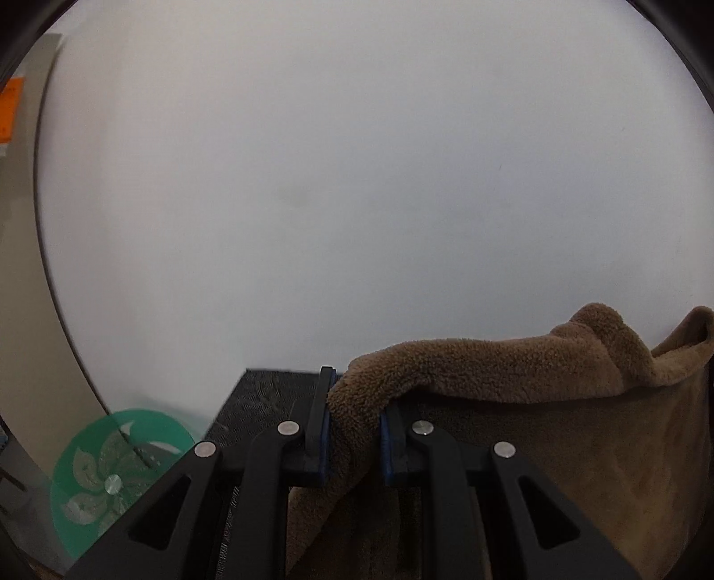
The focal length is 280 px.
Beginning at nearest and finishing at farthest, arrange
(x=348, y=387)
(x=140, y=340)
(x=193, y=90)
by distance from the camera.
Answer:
(x=348, y=387)
(x=193, y=90)
(x=140, y=340)

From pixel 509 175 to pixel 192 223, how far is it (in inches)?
18.47

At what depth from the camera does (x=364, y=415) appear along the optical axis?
0.293 ft

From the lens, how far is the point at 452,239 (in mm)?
354

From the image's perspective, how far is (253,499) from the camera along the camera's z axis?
5.0 cm

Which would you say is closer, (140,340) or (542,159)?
(542,159)

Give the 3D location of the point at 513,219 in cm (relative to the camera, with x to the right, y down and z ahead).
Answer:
(23.2, -11.9, 33.6)

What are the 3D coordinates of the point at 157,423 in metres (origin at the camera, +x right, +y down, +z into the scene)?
(-0.457, 0.285, 0.478)

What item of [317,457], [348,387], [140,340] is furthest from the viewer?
[140,340]

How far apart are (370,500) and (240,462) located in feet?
0.20

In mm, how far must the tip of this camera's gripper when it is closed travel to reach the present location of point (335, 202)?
268

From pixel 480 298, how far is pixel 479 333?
6.2 centimetres

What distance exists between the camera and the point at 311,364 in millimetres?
441

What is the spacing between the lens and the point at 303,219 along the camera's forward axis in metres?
0.35

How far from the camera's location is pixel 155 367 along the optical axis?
0.49m

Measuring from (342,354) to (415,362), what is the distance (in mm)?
345

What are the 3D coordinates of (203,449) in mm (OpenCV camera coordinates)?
(-45, 45, 65)

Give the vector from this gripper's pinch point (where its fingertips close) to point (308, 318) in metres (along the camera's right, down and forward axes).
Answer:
(-0.067, -0.009, 0.281)

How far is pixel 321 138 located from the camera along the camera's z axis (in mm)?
306

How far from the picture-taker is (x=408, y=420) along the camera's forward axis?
0.09 metres

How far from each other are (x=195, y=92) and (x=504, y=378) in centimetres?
47.5

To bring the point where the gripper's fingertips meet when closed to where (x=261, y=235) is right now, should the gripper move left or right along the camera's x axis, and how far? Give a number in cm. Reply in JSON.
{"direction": "left", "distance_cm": 12.7}

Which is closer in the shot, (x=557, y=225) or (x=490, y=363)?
(x=490, y=363)

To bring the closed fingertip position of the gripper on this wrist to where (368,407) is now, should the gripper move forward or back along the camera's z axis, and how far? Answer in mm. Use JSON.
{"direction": "back", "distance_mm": 41}

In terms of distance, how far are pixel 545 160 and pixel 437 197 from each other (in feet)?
0.63

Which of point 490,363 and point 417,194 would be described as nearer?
point 490,363

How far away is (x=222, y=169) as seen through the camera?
1.057 ft
